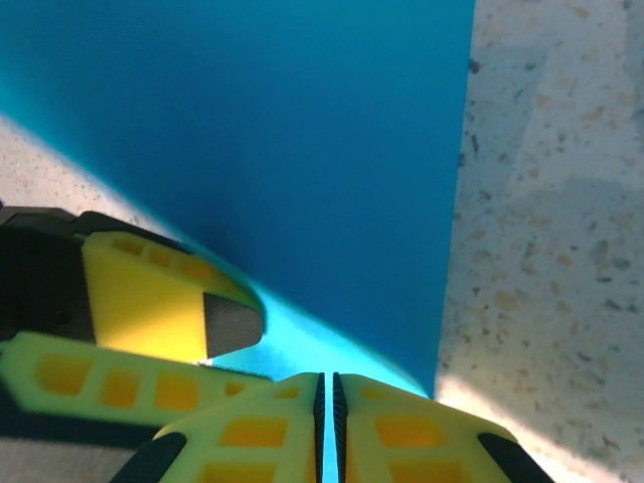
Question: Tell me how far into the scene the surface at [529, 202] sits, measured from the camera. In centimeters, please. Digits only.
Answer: 7.0

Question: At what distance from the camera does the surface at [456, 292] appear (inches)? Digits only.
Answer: 3.4

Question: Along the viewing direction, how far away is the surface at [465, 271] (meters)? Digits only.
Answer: 0.083

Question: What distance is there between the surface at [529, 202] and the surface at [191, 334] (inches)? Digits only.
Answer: 4.4

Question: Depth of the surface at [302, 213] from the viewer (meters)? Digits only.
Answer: 0.108

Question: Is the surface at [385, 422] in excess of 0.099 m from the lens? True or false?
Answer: false

